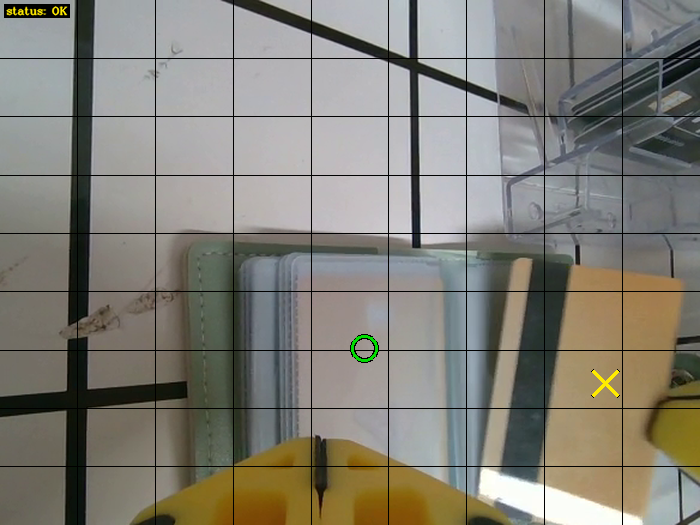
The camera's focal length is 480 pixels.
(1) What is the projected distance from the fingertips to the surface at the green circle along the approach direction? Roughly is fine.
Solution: About 4 centimetres.
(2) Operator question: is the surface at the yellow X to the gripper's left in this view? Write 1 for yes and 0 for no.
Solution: 0
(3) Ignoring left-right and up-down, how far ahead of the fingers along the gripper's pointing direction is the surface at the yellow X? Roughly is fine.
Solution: About 5 centimetres.
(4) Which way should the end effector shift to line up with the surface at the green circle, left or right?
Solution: Right.
